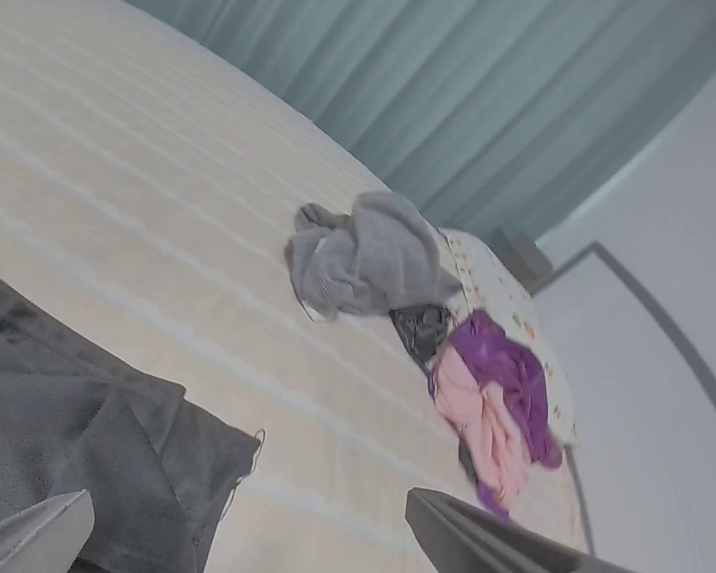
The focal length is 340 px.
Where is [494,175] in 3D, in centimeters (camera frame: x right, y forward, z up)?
(61.8, 153.2, 48.7)

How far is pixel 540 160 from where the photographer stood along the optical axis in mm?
1469

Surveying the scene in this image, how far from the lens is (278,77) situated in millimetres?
1318

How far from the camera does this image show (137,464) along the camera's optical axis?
126 millimetres

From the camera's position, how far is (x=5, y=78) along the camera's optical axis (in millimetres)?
234

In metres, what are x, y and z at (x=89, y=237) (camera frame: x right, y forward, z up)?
(-0.198, 0.206, 0.044)

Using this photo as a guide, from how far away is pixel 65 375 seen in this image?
0.126 metres

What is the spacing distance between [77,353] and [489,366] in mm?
462

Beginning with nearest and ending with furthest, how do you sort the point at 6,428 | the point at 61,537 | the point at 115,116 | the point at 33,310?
the point at 61,537
the point at 6,428
the point at 33,310
the point at 115,116

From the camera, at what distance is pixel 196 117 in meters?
0.495

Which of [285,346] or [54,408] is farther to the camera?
[285,346]

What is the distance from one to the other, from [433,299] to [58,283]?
0.467 metres

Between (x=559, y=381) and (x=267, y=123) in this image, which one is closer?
(x=267, y=123)

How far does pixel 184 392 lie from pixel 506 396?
41.5cm

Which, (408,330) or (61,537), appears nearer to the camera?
(61,537)

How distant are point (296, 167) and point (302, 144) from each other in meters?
0.212

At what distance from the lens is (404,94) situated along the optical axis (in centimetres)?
135.7

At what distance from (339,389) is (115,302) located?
0.211 meters

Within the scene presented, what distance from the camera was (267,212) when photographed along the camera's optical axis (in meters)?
0.436

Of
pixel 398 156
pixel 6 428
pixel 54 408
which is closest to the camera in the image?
pixel 6 428

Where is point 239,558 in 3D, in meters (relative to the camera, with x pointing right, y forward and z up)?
(-0.059, 0.151, -0.156)

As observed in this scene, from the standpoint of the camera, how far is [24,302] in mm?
130

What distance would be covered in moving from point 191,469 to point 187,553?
4.8 cm
